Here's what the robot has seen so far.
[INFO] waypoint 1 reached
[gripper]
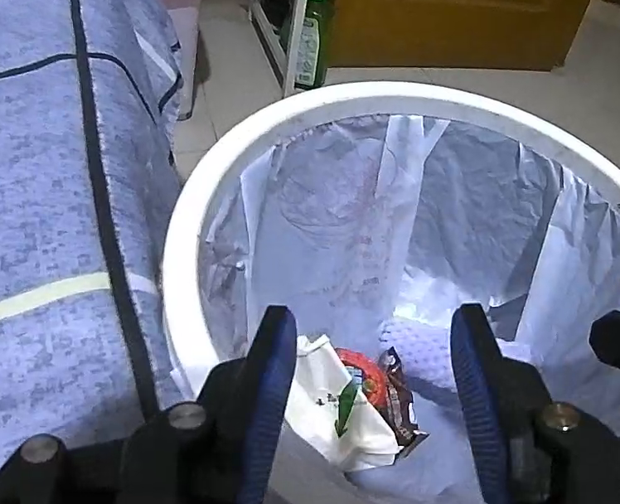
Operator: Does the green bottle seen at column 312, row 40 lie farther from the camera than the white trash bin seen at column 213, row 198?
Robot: Yep.
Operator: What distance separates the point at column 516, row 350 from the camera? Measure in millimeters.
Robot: 296mm.
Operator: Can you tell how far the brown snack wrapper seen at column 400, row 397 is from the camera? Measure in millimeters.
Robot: 307mm.
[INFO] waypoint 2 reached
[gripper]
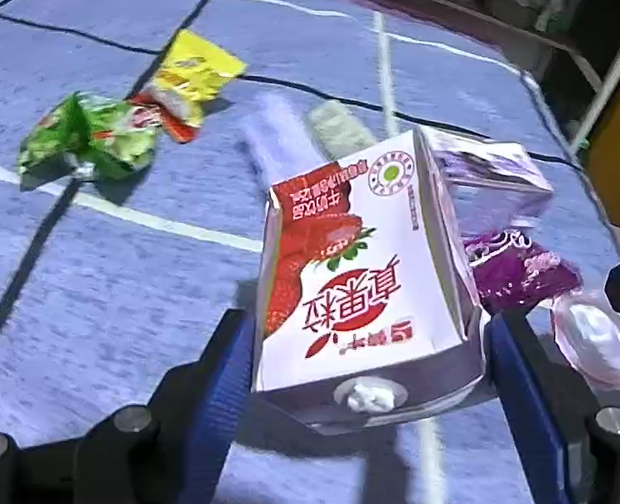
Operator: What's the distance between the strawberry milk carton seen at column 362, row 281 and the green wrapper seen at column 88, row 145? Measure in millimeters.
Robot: 155mm.
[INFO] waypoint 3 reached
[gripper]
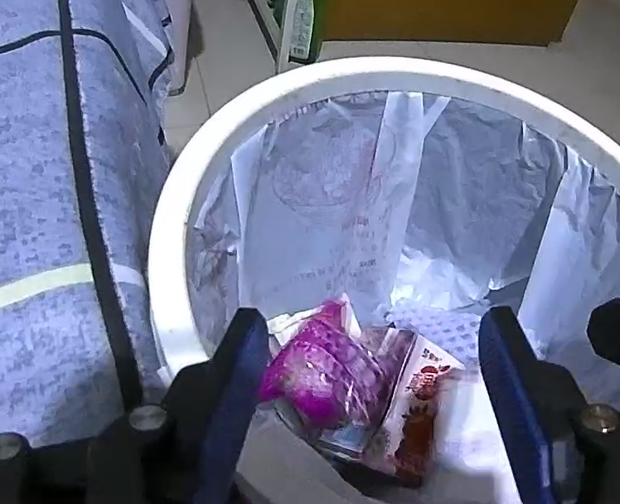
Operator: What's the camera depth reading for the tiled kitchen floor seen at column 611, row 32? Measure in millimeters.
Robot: 1608mm.
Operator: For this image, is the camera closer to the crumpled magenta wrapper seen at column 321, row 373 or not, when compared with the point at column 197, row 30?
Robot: Yep.
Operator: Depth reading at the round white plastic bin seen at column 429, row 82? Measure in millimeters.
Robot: 258mm.
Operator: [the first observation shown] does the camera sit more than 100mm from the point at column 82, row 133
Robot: Yep.
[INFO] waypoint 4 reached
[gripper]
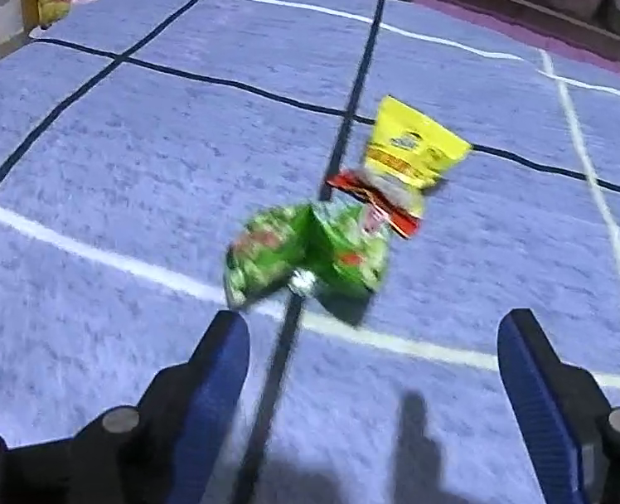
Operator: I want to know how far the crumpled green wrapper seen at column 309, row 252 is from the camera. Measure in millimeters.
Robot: 187mm.
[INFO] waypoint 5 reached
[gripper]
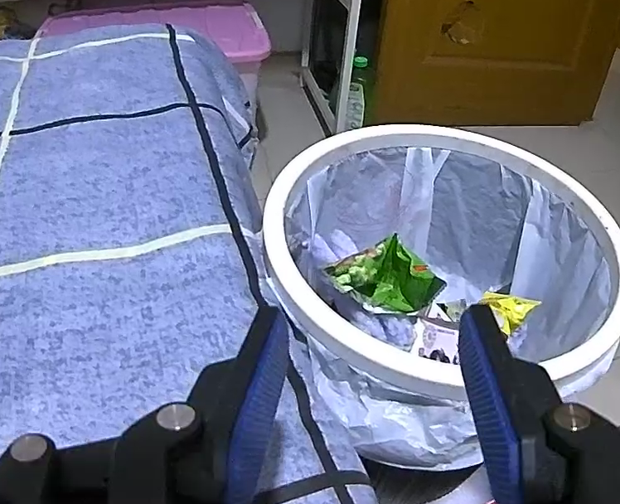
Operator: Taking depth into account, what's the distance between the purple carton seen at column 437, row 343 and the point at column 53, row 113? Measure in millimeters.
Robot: 345mm.
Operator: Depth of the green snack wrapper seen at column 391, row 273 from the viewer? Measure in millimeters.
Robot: 286mm.
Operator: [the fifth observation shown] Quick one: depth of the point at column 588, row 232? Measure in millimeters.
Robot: 333mm.
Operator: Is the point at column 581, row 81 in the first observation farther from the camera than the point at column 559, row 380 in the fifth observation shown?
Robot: Yep.
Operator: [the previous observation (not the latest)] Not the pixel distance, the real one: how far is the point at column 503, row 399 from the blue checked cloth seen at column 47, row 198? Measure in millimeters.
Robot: 222mm.
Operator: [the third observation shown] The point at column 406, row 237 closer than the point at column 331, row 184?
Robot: Nope.
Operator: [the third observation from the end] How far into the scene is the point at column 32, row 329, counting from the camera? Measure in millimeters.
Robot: 141mm.
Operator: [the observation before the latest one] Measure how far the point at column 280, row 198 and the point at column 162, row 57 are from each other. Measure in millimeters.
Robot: 160mm.
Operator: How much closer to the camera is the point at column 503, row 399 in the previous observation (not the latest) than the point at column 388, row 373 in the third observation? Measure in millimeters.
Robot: 54mm.
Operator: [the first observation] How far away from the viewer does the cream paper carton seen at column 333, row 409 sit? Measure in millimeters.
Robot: 272mm.
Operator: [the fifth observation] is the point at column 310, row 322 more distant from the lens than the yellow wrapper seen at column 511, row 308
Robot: Nope.
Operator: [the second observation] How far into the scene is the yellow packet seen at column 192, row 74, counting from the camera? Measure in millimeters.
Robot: 270mm.
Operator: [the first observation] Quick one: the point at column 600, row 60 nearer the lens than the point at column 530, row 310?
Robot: Nope.
